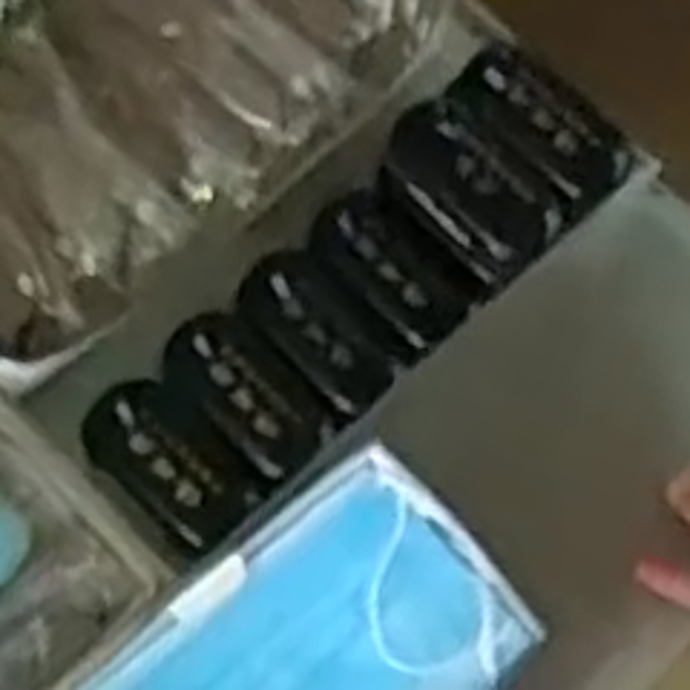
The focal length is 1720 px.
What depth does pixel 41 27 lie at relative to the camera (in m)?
0.778

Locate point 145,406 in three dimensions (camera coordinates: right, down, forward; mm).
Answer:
(-85, 26, 731)

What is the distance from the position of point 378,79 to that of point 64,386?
214 millimetres

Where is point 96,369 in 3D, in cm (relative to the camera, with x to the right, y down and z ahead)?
(-11.3, 1.1, 77.9)

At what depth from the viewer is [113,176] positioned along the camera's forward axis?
2.519ft

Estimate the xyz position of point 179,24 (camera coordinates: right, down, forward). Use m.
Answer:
(-0.079, -0.153, 0.810)

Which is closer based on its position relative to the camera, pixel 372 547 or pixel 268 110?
pixel 372 547

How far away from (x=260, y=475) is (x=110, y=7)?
0.777 feet

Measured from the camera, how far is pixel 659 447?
0.853 metres

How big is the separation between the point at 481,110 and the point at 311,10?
0.121 metres

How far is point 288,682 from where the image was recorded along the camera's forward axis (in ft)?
2.195

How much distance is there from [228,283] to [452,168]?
118 millimetres

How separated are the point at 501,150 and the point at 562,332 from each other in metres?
0.129

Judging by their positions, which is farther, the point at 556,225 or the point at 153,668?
the point at 556,225

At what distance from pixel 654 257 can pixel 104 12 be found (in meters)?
0.285

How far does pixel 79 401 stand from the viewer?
77.1 cm

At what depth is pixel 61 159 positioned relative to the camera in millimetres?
770

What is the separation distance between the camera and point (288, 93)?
0.797 meters

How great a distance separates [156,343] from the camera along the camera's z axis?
2.556 feet

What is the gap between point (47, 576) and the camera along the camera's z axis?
701 mm
